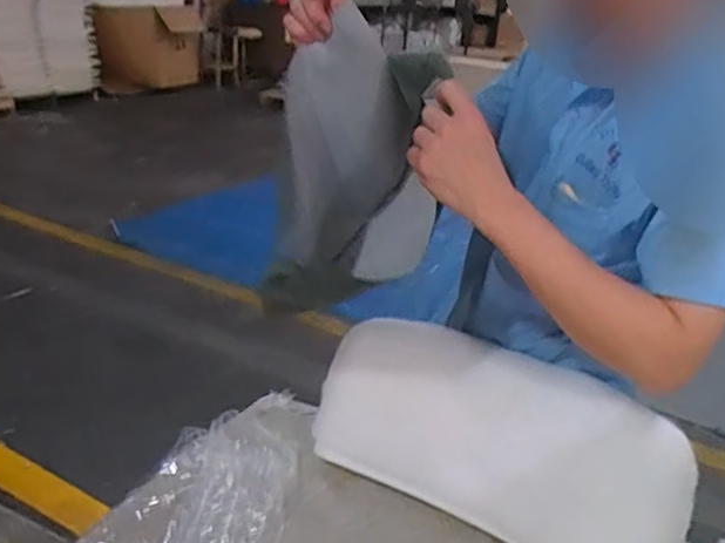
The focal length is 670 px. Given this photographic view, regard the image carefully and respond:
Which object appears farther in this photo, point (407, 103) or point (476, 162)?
point (407, 103)

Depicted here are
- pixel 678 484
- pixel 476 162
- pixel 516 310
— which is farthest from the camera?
pixel 516 310

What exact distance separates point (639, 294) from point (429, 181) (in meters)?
0.246

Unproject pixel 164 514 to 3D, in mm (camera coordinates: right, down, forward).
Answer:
(-241, 296, 831)

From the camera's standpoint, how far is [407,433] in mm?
883

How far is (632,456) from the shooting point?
2.515 feet

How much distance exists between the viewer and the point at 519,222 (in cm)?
68.3

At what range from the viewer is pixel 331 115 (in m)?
0.878

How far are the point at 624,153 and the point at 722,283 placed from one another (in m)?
0.175

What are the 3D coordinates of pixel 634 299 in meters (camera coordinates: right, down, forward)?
(0.280, 0.029, 0.681)

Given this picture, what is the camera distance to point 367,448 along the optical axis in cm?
90.4

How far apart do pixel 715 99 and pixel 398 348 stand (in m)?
0.479

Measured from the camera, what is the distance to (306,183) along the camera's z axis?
3.084 feet

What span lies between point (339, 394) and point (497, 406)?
217mm

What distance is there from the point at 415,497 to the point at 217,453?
27.6 centimetres

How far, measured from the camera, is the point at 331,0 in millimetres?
812

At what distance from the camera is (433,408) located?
0.868 meters

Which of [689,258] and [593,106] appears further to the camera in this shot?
[593,106]

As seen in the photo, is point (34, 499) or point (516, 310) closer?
point (516, 310)

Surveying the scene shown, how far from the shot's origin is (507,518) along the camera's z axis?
0.830 meters

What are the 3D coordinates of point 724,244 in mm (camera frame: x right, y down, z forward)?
(375, -28, 680)

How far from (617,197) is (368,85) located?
0.343 m

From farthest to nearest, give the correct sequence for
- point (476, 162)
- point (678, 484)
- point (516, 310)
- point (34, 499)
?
point (34, 499)
point (516, 310)
point (678, 484)
point (476, 162)
